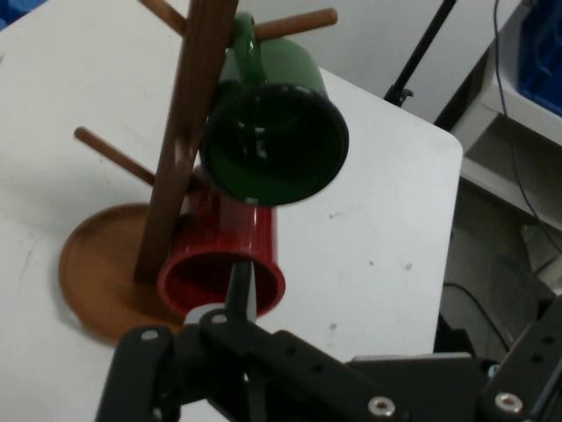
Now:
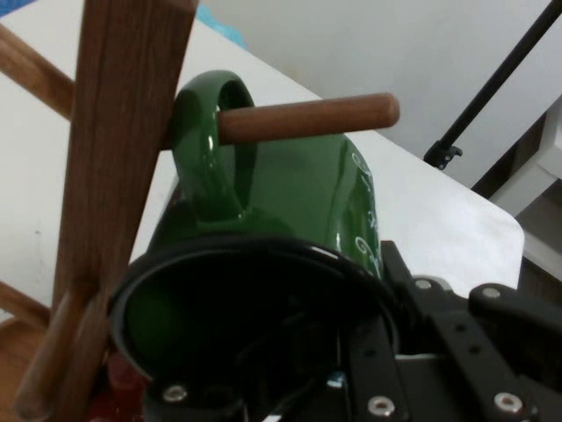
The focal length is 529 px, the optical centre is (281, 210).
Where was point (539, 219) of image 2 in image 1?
[486, 152]
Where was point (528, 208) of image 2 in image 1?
[476, 143]
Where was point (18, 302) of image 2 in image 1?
[134, 163]
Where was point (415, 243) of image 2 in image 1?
[377, 157]
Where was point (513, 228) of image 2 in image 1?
[453, 144]
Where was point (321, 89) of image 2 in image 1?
hidden
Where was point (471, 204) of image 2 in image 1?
[420, 127]
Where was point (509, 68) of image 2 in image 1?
[443, 17]
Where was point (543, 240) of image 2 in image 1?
[492, 170]
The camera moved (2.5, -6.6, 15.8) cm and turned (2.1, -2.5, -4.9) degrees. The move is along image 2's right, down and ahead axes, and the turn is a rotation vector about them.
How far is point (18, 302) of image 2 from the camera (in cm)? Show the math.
Same point in image 1: (134, 163)
Lens distortion: small
With the camera's turn undone = (134, 163) rotated by (-2.1, 2.5, 4.9) degrees = (163, 172)
Disparity in x = 163 - 18 = 145 px
Pixels from centre = 163 - 281 = -118 px
Depth = (focal length · move right - pixels from centre · move ahead) / disparity = (529 · 2.5 - (-118) · 15.8) / 145 = (1322.5 - (-1864.4)) / 145 = 3186.9 / 145 = 22.0 cm
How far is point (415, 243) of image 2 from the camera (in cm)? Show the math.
Same point in image 1: (377, 157)
Lens distortion: small
With the camera's turn undone = (377, 157) rotated by (-2.1, 2.5, 4.9) degrees = (404, 186)
Disparity in y = 186 - 243 = -57 px
Pixels from centre = 186 - 210 = -24 px
Depth = (focal length · move down - pixels from centre · move ahead) / disparity = (529 · (-6.6) - (-24) · 15.8) / (-57) = (-3491.4 - (-379.2)) / (-57) = -3112.2 / (-57) = 54.6 cm
